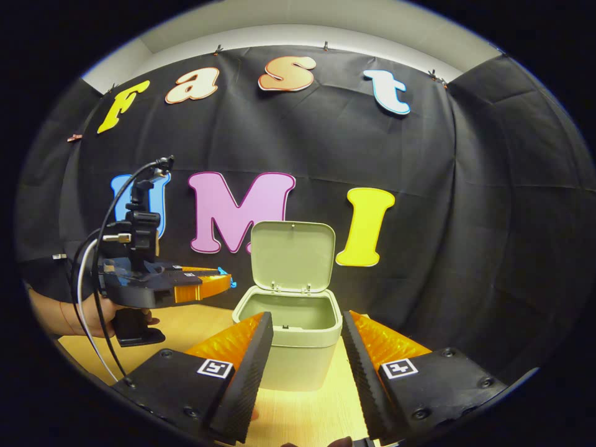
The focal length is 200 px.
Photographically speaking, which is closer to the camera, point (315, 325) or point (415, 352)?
point (415, 352)

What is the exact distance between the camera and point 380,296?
70.7 cm

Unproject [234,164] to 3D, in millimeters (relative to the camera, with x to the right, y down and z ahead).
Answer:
(-198, -209, 574)

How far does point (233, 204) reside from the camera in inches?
23.36

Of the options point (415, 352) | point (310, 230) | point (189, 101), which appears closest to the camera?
point (415, 352)

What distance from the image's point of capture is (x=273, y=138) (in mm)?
567

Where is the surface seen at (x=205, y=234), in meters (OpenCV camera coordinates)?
(-0.309, 0.041, 0.612)

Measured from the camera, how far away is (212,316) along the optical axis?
2.209ft

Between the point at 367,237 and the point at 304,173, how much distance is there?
1.007 ft

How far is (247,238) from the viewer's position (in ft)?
2.022

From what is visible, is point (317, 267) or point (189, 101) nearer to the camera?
point (317, 267)

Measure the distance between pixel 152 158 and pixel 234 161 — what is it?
0.336 m

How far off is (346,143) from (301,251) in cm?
40.6

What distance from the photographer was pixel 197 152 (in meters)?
0.561

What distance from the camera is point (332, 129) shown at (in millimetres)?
563

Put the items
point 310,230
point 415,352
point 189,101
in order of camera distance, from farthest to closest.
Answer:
point 189,101, point 310,230, point 415,352

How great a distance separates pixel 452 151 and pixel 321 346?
85.3 cm

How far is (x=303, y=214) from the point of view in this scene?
61.0 centimetres

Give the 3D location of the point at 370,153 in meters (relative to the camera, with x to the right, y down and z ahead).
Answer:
(0.229, -0.259, 0.575)

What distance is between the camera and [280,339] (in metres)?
0.272

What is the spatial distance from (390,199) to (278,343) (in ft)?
1.830

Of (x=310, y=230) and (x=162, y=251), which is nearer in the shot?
(x=310, y=230)

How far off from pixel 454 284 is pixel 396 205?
1.309ft
